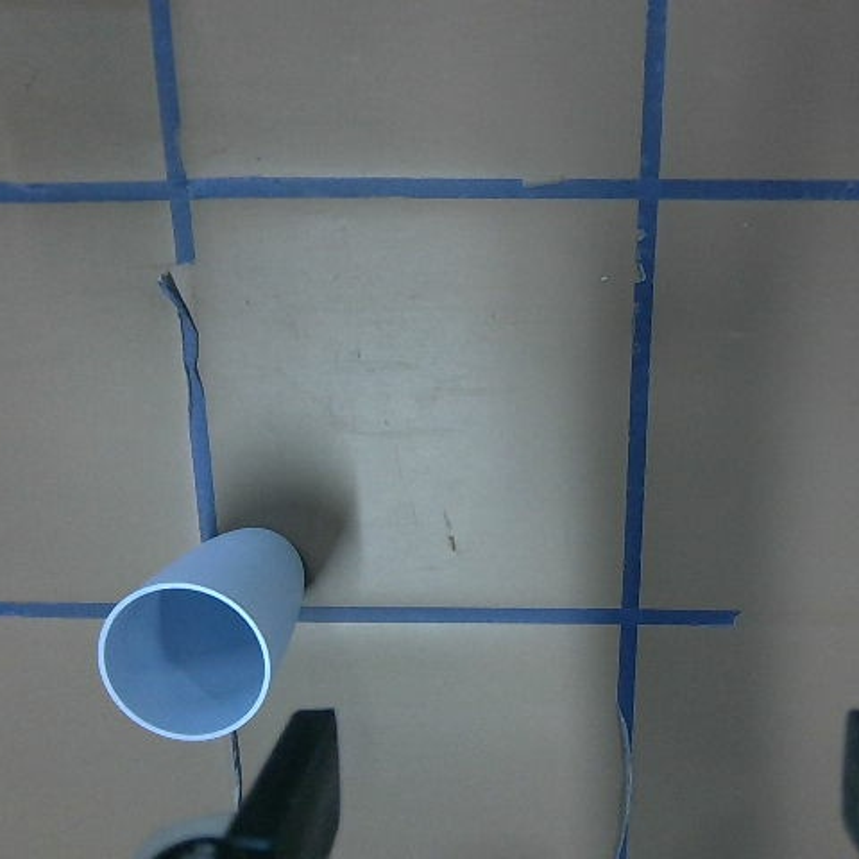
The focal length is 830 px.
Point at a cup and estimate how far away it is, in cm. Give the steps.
Position in the image: (190, 648)
Edge pixels: (120, 709), (303, 572)
Apparent size = sqrt((303 - 120)**2 + (709 - 572)**2) = 229 px
Real size ~ 11.2 cm
Depth = focal length * real size / apparent size = 830 * 11.2 / 229 = 40.6 cm
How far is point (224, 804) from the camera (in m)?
0.517
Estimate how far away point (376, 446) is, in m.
0.457
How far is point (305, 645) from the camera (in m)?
0.489
